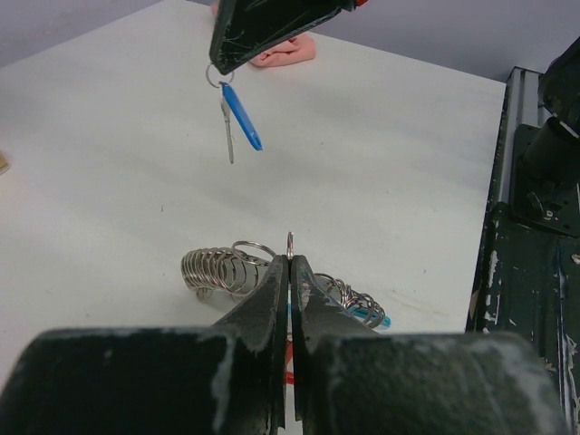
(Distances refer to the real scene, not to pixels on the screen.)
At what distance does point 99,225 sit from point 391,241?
0.946ft

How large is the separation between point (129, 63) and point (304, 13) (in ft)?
1.499

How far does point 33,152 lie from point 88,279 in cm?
20.6

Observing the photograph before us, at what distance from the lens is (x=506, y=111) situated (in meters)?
0.542

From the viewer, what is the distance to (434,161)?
1.447ft

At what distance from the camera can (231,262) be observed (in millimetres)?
233

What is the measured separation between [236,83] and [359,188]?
0.271m

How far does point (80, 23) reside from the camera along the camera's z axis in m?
0.623

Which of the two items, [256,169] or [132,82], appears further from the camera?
[132,82]

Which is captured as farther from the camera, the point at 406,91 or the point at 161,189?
the point at 406,91

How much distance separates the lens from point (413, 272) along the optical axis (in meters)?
0.330

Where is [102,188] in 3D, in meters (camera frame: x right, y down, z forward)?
(-0.206, -0.031, 0.376)

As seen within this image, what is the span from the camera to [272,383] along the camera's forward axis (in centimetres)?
5.0

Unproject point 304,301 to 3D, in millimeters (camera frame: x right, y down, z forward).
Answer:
(2, 22, 93)

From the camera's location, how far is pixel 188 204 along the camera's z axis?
368mm

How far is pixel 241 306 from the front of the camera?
9.1 cm

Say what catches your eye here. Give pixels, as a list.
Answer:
- blue key [242,114]
- keyring [290,237]

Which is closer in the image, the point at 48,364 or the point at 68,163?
the point at 48,364
